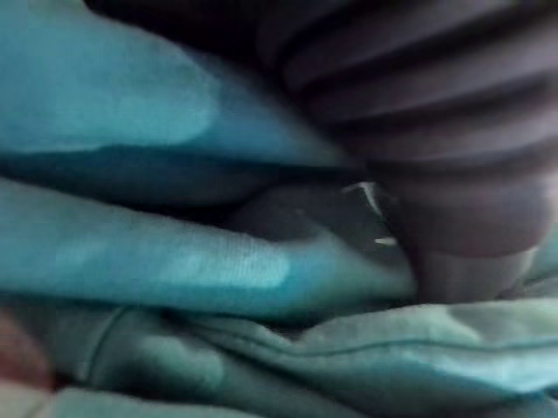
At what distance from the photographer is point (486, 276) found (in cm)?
6.1

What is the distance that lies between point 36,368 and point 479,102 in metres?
0.084

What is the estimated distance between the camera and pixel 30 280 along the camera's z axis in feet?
0.129

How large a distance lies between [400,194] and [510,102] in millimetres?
26

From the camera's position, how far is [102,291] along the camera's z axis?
0.153ft

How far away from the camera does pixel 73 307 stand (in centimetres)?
5.2

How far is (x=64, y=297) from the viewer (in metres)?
0.048

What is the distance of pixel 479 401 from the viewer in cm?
4.1

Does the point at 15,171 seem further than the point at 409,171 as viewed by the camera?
No

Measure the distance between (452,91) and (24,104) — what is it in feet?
0.214

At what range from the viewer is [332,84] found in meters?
0.052

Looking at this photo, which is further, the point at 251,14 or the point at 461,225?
the point at 461,225

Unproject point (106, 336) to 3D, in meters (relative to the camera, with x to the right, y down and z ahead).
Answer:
(-0.036, 0.024, 0.054)

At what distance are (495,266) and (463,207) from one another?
0.014 metres

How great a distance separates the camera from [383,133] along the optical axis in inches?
2.18

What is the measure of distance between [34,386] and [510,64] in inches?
3.37

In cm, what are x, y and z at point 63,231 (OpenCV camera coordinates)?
(-3.2, 0.2, 3.8)

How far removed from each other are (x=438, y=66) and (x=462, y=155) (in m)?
0.019

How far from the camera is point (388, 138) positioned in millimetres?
55

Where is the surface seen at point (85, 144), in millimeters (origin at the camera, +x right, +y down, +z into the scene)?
(-34, -12, 45)

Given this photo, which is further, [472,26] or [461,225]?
[461,225]
